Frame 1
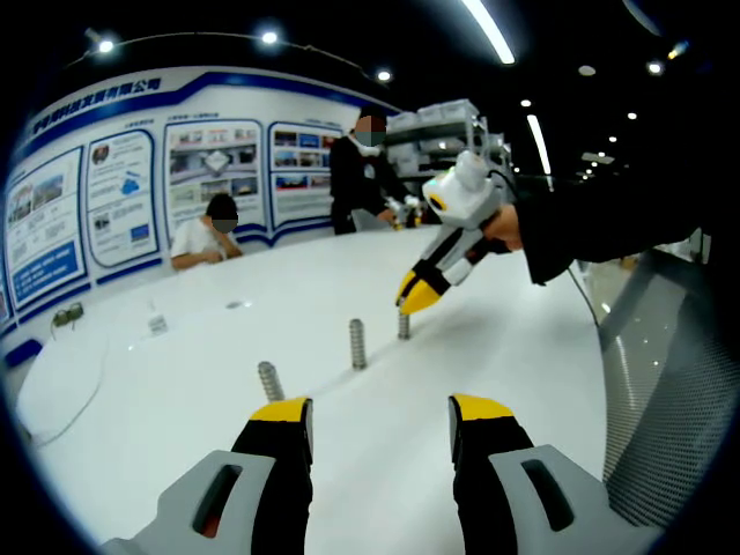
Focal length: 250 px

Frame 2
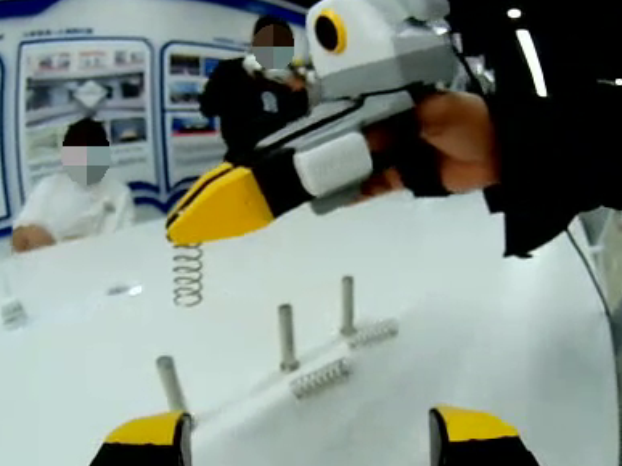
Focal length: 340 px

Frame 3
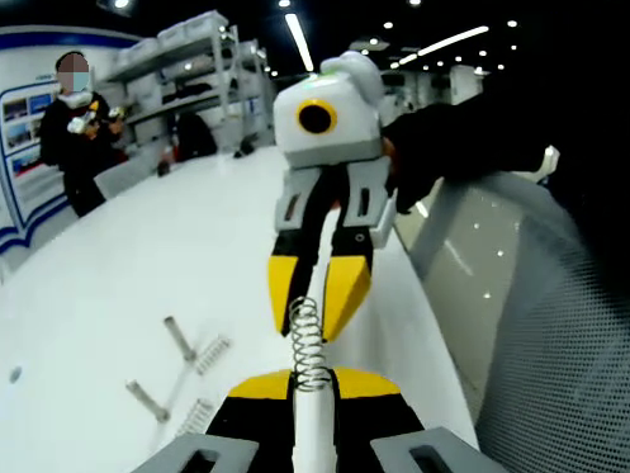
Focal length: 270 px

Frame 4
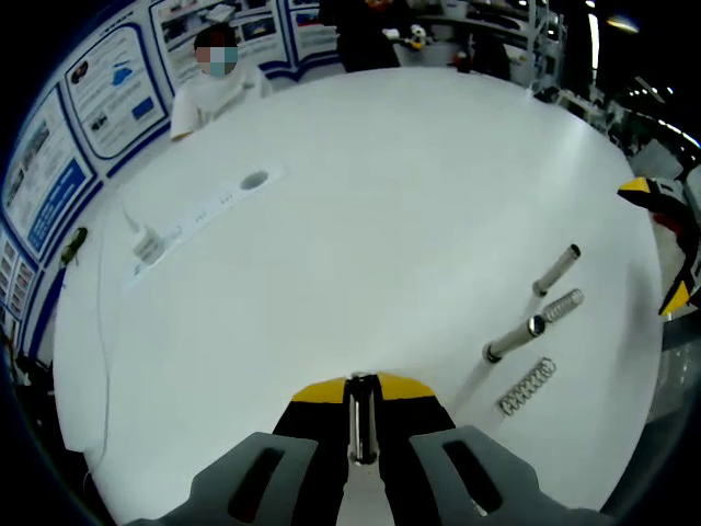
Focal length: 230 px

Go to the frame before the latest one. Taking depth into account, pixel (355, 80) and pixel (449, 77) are 6474 mm apart.
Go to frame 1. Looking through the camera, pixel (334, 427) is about 181 mm away.
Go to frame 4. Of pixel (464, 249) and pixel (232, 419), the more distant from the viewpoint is pixel (464, 249).
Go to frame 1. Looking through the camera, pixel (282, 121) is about 1927 mm away.
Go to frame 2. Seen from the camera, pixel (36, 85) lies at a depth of 1389 mm.
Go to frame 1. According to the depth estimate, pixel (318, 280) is 575 mm from the camera.
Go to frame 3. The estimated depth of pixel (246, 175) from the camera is 949 mm.
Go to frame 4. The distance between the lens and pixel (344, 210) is 223 mm.
